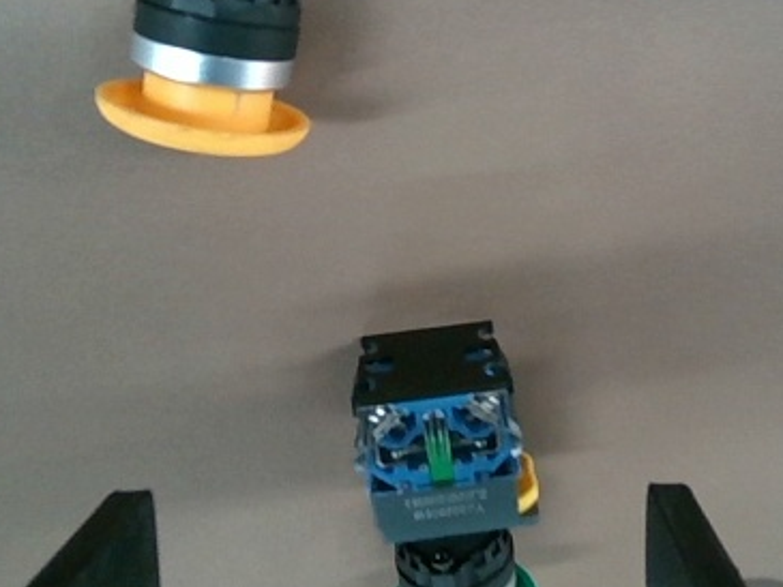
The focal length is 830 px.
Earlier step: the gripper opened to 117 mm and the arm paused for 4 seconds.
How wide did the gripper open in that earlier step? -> The gripper opened to 117 mm.
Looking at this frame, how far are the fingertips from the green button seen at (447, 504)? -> about 0.9 in
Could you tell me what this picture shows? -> Two industrial push-button switches lie on a plain greyish-beige surface, seen from above with dark gripper fingertips at the bottom corners.
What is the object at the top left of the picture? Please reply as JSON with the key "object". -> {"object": "push button with a yellow mushroom-shaped cap"}
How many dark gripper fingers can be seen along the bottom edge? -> Two fingers
